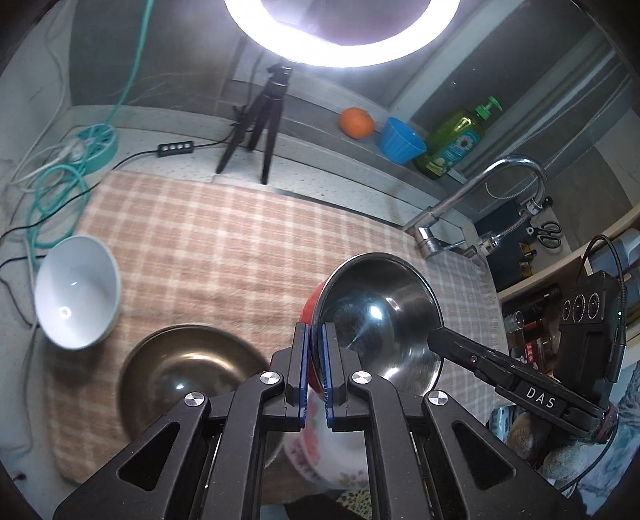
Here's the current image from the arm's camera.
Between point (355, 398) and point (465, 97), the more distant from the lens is point (465, 97).
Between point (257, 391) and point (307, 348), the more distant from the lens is point (307, 348).
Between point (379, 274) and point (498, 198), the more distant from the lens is point (498, 198).
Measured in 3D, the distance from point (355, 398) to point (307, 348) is 3.4 centimeters.
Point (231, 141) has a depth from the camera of 33.6 centimeters.
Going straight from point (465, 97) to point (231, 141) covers 58.0 centimeters.
